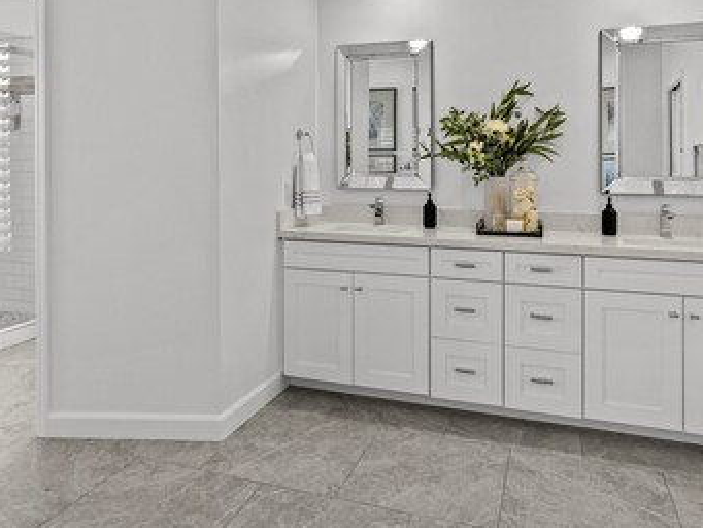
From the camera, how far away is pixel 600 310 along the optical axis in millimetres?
2793

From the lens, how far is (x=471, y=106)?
11.3 feet

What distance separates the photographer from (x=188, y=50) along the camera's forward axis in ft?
8.74

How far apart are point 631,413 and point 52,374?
2563 mm

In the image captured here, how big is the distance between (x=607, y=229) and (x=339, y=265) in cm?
138

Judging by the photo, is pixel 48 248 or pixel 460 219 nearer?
pixel 48 248

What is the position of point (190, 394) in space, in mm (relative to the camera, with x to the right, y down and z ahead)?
(-715, 572, 2865)

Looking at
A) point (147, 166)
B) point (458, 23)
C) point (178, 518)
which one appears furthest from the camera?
point (458, 23)

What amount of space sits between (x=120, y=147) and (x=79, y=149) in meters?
0.18

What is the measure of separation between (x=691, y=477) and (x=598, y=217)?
4.23ft

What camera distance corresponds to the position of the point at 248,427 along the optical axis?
302cm

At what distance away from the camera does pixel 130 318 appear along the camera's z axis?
2.83m

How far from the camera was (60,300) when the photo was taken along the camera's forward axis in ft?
9.23

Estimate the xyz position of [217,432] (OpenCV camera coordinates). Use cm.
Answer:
(-59, 73, 287)

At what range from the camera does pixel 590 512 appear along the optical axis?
2.32m

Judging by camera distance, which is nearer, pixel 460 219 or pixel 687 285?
pixel 687 285

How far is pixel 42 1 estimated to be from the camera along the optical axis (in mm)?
2622

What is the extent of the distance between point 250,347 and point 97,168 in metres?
1.10

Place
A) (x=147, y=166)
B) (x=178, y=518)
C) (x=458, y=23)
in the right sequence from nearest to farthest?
(x=178, y=518) < (x=147, y=166) < (x=458, y=23)

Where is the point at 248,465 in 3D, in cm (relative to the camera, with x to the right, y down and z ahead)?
(-42, 81, 266)

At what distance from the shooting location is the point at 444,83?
3.48m

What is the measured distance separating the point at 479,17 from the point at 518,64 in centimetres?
35

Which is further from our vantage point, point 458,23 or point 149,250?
point 458,23
